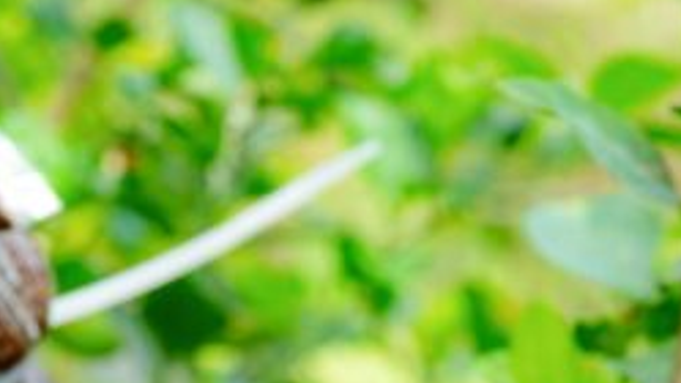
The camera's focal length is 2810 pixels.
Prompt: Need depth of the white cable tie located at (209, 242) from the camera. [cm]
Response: 65.3 centimetres

